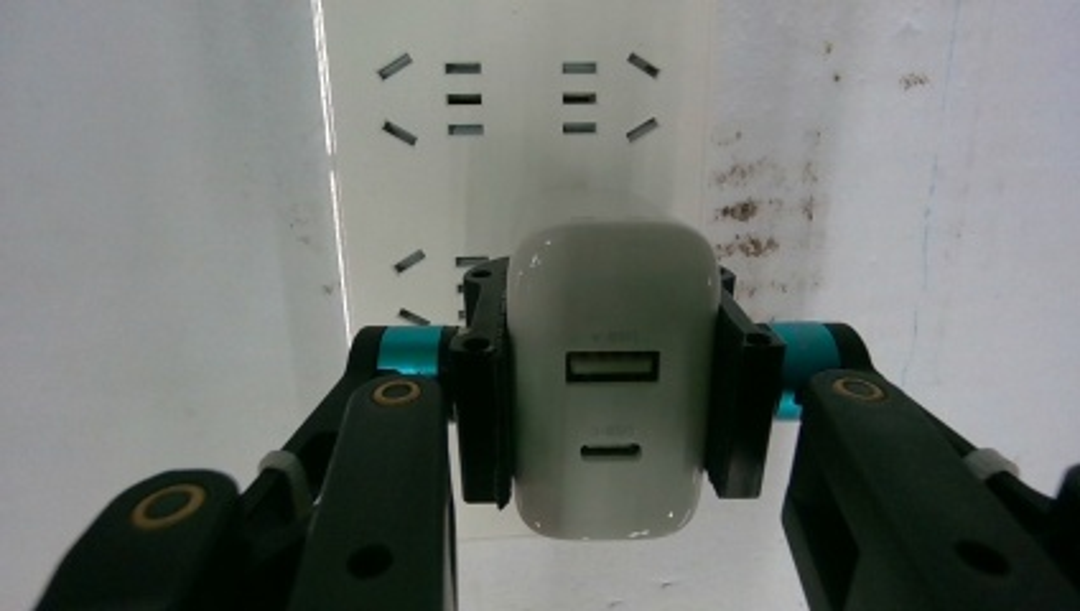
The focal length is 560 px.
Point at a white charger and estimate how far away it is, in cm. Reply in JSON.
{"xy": [612, 283], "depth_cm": 8.4}
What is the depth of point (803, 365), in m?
0.085
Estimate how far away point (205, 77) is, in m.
0.139
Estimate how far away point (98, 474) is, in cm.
16.2
